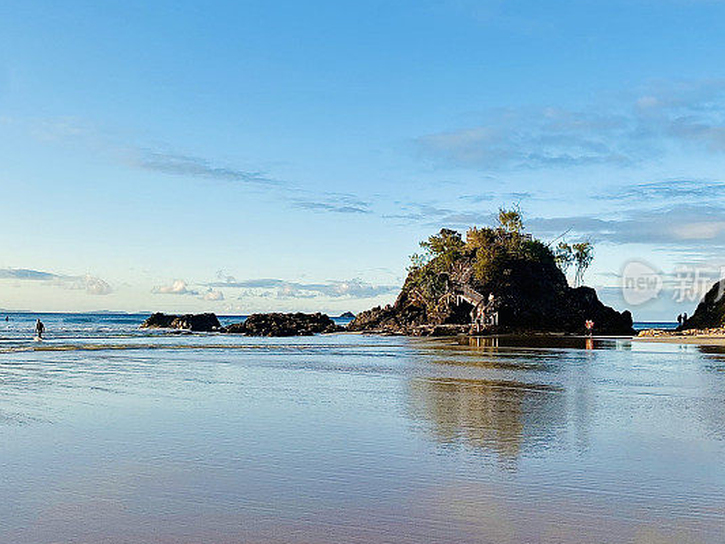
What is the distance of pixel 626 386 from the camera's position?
71.3ft

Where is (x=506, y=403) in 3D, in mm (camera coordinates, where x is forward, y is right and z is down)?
(17177, 3580, 3268)

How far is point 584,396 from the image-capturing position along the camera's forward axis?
18926 mm

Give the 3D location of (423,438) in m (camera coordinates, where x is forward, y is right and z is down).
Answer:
(12.14, 1.08, 2.92)

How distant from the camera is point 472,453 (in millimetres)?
10736

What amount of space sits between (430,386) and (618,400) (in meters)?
5.65

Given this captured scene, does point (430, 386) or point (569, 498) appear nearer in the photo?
point (569, 498)

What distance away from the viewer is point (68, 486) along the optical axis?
868 centimetres

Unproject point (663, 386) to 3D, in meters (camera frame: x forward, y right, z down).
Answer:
(21.65, 9.45, 3.63)

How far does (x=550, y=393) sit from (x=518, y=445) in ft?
28.0

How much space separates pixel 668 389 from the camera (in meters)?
20.8

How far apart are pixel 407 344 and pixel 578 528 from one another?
50002 millimetres

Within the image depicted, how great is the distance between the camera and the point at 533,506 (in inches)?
302

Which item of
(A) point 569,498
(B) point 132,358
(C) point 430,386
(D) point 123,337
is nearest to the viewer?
(A) point 569,498

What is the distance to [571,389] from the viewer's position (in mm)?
20716

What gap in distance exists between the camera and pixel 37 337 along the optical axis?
5658cm

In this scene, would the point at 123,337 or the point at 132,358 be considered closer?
the point at 132,358

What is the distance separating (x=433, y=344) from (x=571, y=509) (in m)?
48.5

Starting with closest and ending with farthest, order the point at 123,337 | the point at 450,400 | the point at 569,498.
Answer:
the point at 569,498, the point at 450,400, the point at 123,337

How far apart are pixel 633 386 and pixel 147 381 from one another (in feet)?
50.8

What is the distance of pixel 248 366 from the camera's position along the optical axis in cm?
3047

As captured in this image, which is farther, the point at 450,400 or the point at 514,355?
the point at 514,355

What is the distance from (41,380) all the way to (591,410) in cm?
1717
